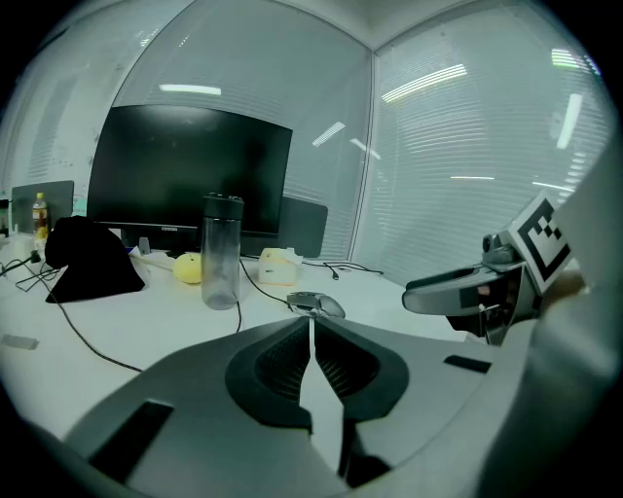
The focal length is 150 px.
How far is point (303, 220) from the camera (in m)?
0.583
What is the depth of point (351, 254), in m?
0.801
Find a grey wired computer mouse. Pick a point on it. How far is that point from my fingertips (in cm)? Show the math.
Where the fingertips would meet: at (321, 314), depth ≈ 11.0 cm
Grey wired computer mouse: at (308, 303), depth ≈ 26.0 cm
Ahead = object depth − fingertip depth = 26.0 − 11.0 = 15.0 cm
Right of the fingertips ≈ -1.4 cm
Down from the fingertips ≈ 5.1 cm
Distance = √(ahead² + right² + down²) = √(15.0² + (-1.4)² + 5.1²) = 15.9 cm
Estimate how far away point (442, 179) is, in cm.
41.7
